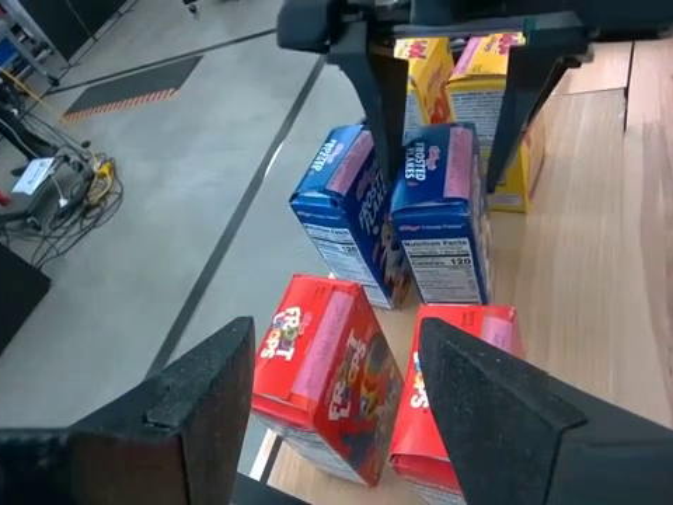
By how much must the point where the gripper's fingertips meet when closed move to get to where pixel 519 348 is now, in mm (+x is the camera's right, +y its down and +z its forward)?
(76, 20, 88)

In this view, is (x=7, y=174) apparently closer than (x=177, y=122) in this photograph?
No

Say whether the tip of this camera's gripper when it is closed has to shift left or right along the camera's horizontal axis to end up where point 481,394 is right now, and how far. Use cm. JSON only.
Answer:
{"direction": "right", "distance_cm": 2.4}

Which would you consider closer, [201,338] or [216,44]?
[201,338]

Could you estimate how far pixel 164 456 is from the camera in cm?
5.2

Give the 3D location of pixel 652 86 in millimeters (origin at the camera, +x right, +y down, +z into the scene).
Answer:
(302, -159, 461)

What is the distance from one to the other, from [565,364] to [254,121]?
2.38 m

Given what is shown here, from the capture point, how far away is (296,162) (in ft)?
6.80

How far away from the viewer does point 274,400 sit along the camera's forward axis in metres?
0.20

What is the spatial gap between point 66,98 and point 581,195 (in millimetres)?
4708

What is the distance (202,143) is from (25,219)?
1209 mm

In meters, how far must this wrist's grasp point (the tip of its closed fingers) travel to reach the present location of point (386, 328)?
0.24

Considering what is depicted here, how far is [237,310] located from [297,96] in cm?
134.7

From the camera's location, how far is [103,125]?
3.23 m

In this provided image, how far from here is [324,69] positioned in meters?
2.50

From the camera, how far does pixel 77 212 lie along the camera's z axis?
2.56m

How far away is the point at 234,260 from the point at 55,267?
3.882 feet

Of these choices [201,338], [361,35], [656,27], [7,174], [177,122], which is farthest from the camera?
[7,174]

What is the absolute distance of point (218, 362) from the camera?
78mm

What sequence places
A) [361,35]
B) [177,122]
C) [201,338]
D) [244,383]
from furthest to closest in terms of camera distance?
[177,122] > [201,338] > [361,35] > [244,383]

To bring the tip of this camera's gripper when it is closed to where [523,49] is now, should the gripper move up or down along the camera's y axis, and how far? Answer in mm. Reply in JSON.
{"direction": "up", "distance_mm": 107}

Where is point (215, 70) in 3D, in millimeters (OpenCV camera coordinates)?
(-843, -1258, 3085)

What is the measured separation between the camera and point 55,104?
4.03 meters

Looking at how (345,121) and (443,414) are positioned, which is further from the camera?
(345,121)

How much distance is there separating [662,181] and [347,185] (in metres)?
0.29

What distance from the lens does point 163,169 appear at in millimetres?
2494

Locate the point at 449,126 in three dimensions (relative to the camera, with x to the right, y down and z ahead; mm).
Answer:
(64, -72, 269)
